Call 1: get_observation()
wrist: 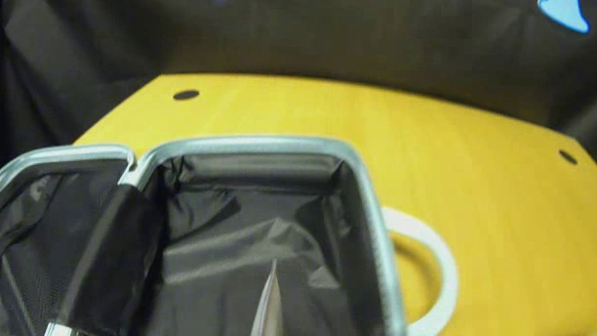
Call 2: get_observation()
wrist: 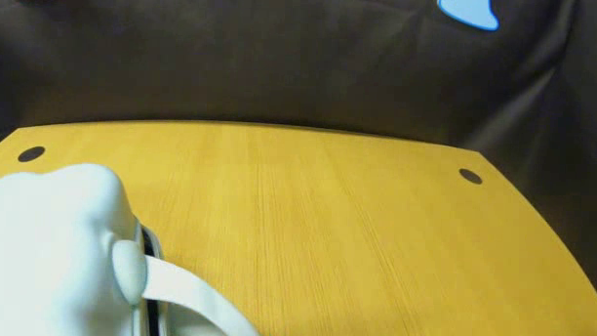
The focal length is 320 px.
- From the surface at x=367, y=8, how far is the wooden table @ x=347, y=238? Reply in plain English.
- About 0.469 metres.
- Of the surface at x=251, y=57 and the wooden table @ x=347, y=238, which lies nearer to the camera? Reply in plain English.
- That's the wooden table @ x=347, y=238.
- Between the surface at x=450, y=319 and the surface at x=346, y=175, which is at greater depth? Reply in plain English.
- The surface at x=346, y=175, by depth.
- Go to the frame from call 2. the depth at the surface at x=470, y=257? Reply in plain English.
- 0.331 metres or so.
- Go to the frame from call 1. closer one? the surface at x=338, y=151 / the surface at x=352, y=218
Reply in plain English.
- The surface at x=352, y=218, by the look of it.
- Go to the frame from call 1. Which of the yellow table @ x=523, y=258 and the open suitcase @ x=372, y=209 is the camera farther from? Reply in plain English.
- The yellow table.
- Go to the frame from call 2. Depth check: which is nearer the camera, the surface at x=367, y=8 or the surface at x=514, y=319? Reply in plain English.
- I'd say the surface at x=514, y=319.
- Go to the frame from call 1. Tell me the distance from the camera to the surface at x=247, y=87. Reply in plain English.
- Maybe 0.635 metres.
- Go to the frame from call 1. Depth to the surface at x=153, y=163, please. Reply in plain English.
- 0.301 metres.
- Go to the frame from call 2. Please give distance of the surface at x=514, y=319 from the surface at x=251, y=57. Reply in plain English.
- Somewhere around 0.588 metres.
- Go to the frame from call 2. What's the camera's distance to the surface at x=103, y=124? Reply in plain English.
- 0.484 metres, roughly.
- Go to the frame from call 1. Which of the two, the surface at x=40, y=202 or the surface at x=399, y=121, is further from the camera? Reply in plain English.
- Looks like the surface at x=399, y=121.
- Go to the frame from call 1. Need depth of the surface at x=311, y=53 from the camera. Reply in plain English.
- 0.611 metres or so.
